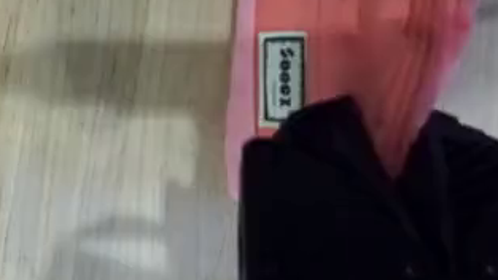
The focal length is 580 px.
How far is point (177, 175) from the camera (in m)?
0.259
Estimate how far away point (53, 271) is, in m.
0.251
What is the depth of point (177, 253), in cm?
25.6
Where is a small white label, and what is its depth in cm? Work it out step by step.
Location: (279, 78)
Edges: (260, 79), (304, 79)
Size in the image = 304 − 260 = 44 px
Actual size ≈ 1.7 cm
Distance from the camera = focal length × actual size / size in the image = 580 × 1.7 / 44 = 22.4 cm
